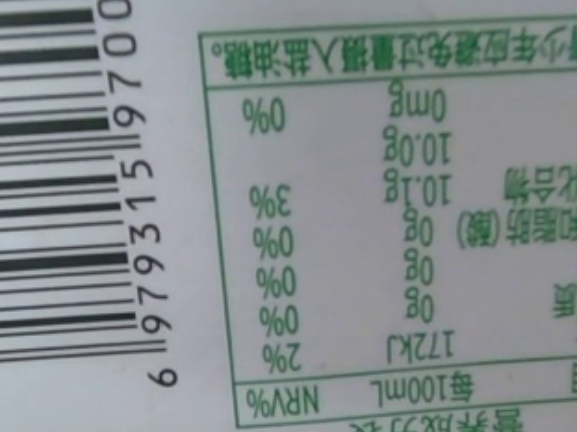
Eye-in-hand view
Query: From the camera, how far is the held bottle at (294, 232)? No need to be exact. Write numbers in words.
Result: Forty-nine millimetres
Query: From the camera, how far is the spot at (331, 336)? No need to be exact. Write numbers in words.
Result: Fifty millimetres
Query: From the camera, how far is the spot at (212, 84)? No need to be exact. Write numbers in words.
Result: Forty-seven millimetres
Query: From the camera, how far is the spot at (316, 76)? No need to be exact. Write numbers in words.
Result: Forty-seven millimetres
